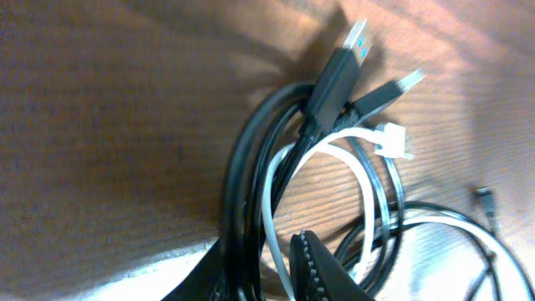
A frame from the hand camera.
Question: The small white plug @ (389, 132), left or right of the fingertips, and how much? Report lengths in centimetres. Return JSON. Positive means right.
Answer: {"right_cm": 6.1}

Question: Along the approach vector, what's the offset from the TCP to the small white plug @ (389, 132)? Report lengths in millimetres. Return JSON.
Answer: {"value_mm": 56}

